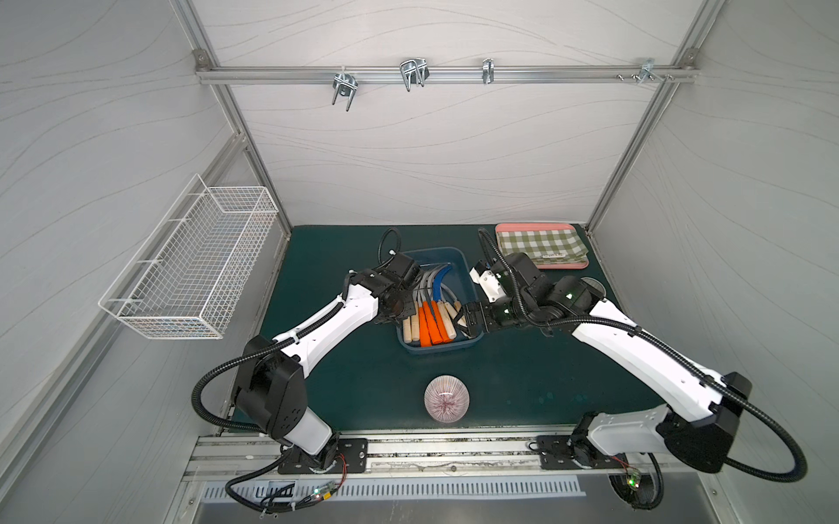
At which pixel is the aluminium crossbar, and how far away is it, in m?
(664, 73), 0.812 m
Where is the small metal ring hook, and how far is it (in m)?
(489, 74), 0.792 m
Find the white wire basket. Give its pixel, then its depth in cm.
(187, 279), 69.2 cm
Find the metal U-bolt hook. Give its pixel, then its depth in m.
(413, 71), 0.784 m
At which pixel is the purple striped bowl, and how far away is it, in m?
(446, 398), 0.824 m
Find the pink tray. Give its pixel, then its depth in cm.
(501, 228), 124.8 cm
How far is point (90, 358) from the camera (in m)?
0.51
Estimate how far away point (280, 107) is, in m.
0.91
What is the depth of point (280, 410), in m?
0.43
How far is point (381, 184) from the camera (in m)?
1.12
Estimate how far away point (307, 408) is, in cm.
48.0
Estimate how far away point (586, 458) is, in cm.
66.0
